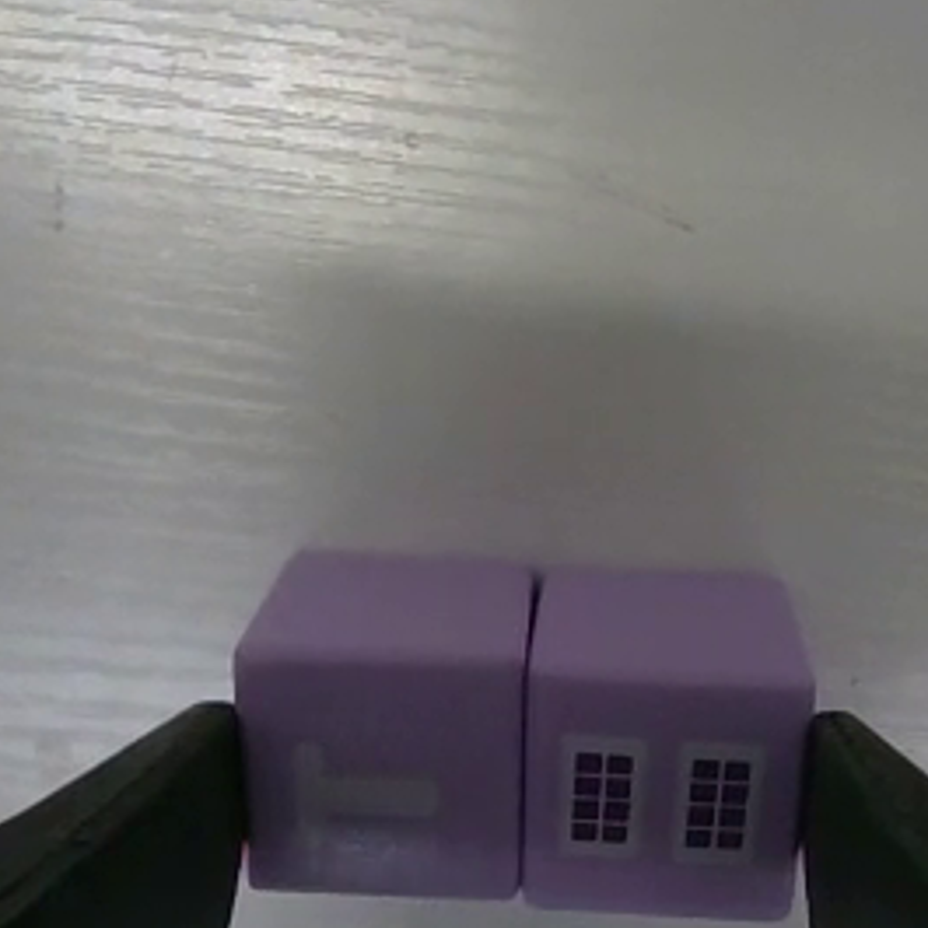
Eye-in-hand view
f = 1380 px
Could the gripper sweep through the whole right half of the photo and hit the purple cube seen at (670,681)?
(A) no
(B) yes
B
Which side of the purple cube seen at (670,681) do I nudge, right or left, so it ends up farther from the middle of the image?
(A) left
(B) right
A
